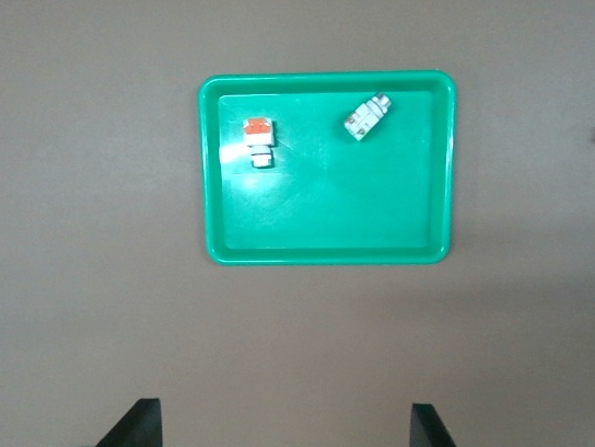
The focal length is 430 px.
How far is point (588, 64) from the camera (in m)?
0.556
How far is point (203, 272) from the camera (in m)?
0.622
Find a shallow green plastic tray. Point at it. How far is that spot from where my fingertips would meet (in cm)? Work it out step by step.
Where the fingertips would meet: pixel (286, 428), depth ≈ 16.4 cm
Shallow green plastic tray: pixel (339, 199), depth ≈ 59.7 cm
Forward = object depth − fingertip depth = 59.7 − 16.4 = 43.3 cm
Right of the fingertips ≈ 4.8 cm
Down from the fingertips ≈ -15.7 cm
Distance = √(forward² + right² + down²) = √(43.3² + 4.8² + (-15.7)²) = 46.3 cm
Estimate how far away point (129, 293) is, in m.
0.631
